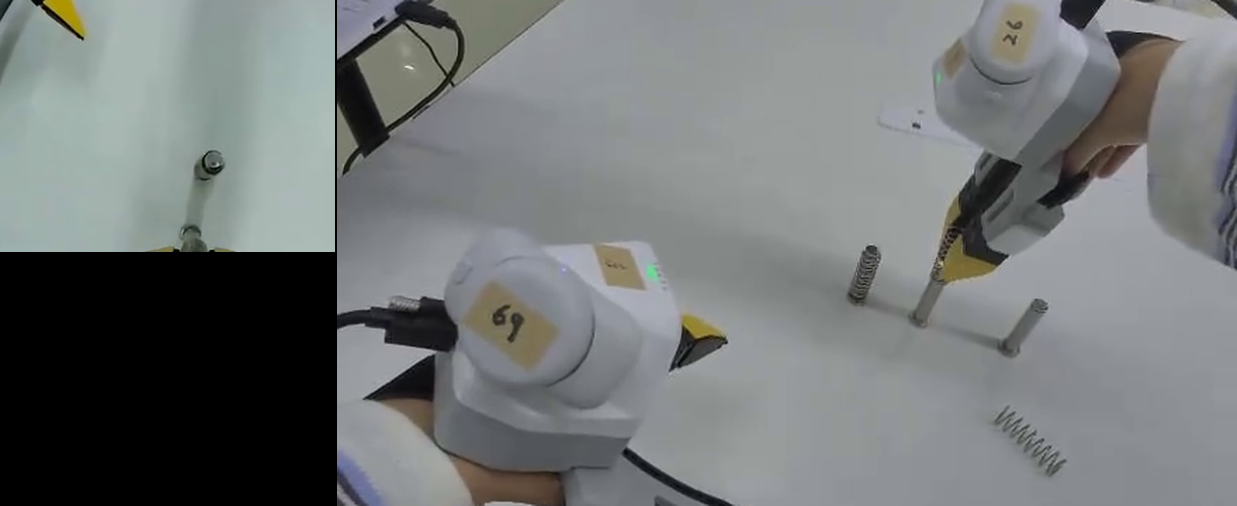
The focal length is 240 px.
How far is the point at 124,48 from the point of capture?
227 millimetres

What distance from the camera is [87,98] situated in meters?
0.213

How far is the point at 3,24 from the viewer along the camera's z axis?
25.5cm

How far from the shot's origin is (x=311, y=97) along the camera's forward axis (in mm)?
205

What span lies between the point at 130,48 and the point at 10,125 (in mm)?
147

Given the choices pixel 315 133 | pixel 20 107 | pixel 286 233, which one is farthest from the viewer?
pixel 20 107

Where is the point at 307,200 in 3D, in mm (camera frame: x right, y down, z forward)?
(124, 65, 178)

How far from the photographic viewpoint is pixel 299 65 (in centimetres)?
21.6

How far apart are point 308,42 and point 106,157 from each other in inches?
9.57

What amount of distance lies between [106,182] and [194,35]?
0.530 ft

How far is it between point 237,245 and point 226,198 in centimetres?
4.2

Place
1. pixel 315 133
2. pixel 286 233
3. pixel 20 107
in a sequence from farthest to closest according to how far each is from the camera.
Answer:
pixel 20 107
pixel 315 133
pixel 286 233

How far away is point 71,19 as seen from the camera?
0.163m

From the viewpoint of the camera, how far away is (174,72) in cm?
21.6

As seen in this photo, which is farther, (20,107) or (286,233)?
(20,107)

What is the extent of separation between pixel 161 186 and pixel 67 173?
0.279ft

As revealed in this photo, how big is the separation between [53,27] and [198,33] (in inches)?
6.59

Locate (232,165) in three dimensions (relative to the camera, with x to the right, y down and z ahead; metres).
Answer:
(0.054, 0.032, 0.191)

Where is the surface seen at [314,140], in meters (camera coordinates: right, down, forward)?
(0.136, 0.012, 0.193)

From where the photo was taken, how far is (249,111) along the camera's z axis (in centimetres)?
20.3

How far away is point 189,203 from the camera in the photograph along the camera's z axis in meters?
0.184

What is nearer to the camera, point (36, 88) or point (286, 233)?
point (286, 233)

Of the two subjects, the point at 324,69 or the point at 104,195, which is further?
the point at 324,69
